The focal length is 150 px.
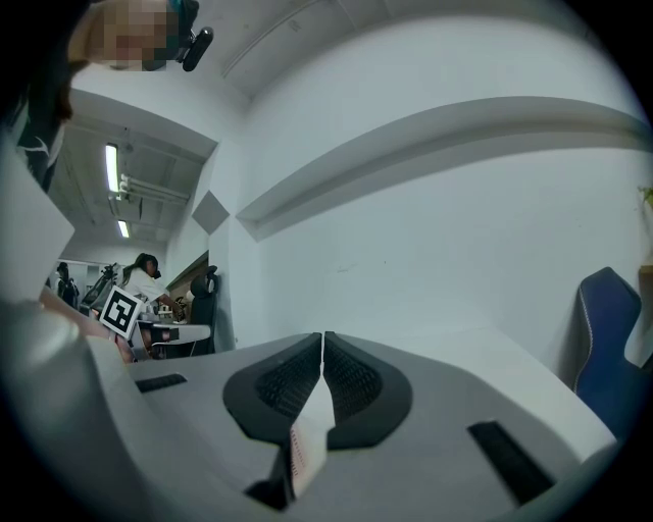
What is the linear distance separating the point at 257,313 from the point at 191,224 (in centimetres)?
198.4

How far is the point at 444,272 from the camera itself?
44.5cm

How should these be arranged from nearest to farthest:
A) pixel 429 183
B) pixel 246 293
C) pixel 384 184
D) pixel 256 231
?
pixel 429 183 → pixel 384 184 → pixel 246 293 → pixel 256 231

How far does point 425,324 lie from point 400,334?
0.099 meters

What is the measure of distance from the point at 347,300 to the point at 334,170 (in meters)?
0.575

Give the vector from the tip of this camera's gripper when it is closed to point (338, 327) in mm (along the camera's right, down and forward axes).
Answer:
(56, 251, 524)

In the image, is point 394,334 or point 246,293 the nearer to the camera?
point 394,334

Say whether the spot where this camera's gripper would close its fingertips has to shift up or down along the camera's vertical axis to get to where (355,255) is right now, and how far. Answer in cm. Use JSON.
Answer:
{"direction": "up", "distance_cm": 6.2}

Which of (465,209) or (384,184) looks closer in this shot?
(465,209)

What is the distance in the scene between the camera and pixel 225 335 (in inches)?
30.07

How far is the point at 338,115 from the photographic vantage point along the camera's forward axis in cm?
52.6

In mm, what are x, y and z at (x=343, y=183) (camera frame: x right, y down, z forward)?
(76, -348, 673)

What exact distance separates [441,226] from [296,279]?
675 mm

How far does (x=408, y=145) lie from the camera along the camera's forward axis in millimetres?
510

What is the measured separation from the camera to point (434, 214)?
0.471 meters

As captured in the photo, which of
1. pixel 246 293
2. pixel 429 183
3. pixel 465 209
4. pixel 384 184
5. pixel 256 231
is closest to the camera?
pixel 465 209

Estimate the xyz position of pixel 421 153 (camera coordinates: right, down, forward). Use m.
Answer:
(0.383, -0.422, 0.493)

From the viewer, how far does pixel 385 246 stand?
0.559m

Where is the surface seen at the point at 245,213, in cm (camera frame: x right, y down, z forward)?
(-51.0, -27.6, 87.9)

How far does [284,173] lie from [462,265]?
2.653 feet

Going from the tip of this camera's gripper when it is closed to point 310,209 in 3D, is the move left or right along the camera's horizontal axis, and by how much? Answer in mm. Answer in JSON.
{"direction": "left", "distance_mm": 76}

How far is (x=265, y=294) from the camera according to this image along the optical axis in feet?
2.943

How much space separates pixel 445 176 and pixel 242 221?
1105mm

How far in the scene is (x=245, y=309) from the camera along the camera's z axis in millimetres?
811

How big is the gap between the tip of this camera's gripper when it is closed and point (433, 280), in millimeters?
513

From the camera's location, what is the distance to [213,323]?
0.589 metres
